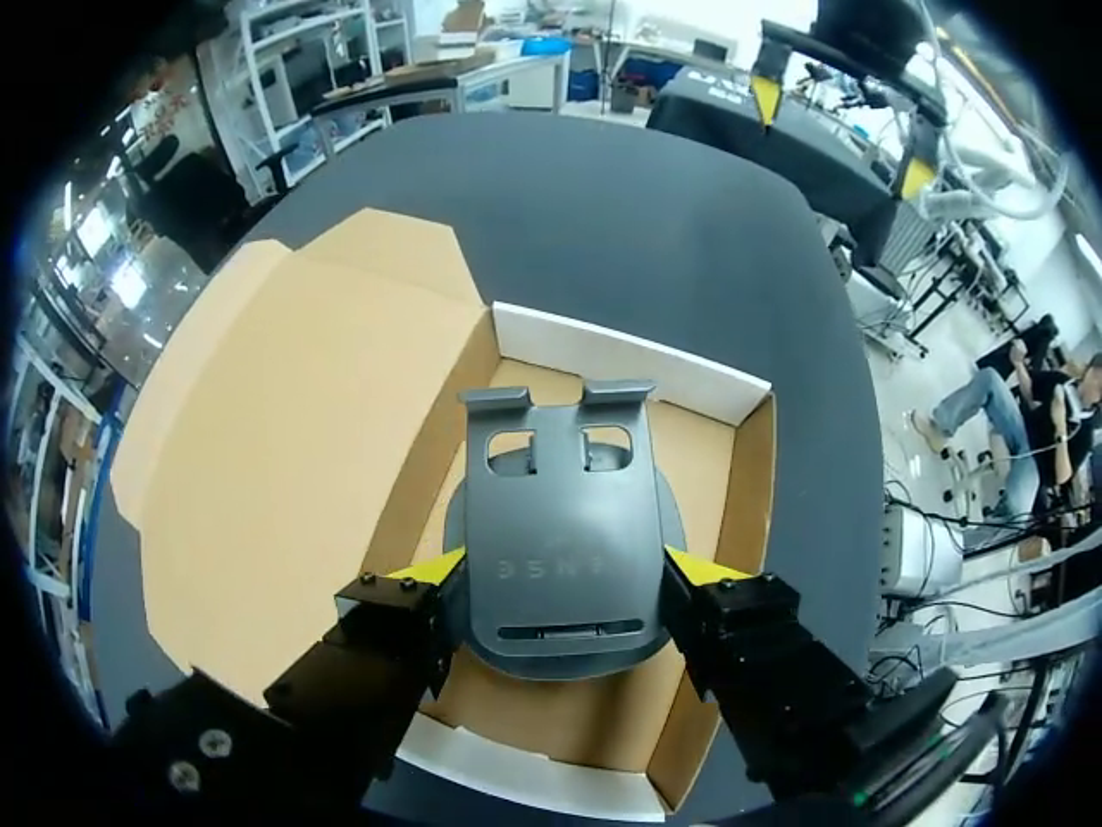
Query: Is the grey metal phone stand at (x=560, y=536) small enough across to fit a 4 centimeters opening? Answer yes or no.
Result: No
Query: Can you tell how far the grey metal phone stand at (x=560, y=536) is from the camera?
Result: About 4.2 inches
